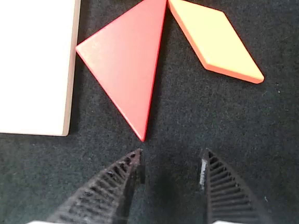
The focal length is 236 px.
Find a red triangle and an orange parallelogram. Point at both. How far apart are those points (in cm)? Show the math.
Red triangle: at (128, 64), depth ≈ 14.2 cm
Orange parallelogram: at (216, 41), depth ≈ 14.6 cm
Offset across the image ≈ 5.6 cm
Depth offset = 14.6 - 14.2 = 0.4 cm
Distance = √(offset across the image² + depth offset²) = √(5.6² + 0.4²) = 5.6 cm
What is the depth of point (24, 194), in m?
0.14
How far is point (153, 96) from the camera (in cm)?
14.9
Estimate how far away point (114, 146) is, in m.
0.14
